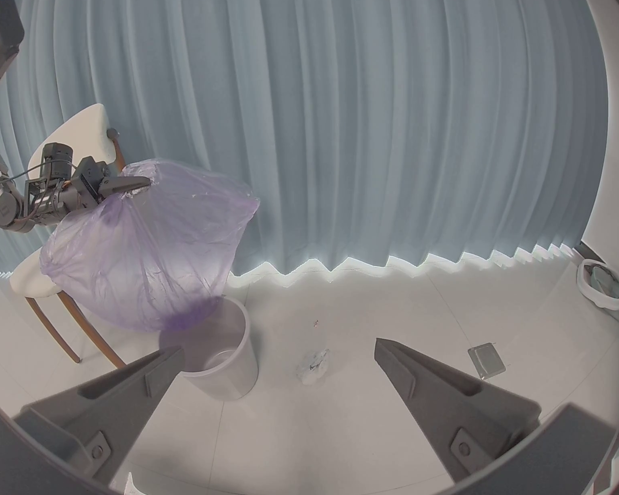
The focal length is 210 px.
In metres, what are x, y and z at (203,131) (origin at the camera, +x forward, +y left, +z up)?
(0.564, 0.329, 0.376)

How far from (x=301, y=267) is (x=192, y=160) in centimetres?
62.5

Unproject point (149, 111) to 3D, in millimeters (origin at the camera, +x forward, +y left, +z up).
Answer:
(486, 511, 454)

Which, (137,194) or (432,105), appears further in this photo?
(432,105)

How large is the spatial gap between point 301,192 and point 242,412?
0.726 m

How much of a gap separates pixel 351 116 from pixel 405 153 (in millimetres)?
230

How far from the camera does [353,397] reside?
0.495 meters

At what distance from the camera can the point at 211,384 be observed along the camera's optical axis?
38.0 centimetres

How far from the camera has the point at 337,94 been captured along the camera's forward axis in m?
0.548

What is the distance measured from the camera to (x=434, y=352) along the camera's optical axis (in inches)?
23.50

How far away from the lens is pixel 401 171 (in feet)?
2.298

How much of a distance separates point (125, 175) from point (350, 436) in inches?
27.47

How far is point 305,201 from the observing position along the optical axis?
0.770 meters

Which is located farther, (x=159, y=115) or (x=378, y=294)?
(x=378, y=294)

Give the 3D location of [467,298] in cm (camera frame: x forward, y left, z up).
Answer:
(78.3, -68.3, -21.2)

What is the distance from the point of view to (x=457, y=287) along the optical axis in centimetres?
83.1

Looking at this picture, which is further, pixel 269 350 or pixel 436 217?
pixel 436 217

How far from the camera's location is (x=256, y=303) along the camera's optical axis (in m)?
0.768

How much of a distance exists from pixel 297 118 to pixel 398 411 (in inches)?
36.06

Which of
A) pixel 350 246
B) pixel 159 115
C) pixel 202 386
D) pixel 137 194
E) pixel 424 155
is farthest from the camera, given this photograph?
pixel 350 246

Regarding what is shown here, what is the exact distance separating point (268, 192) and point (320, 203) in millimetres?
190

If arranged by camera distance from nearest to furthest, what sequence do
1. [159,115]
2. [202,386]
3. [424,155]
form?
[202,386], [159,115], [424,155]

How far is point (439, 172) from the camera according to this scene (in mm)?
702
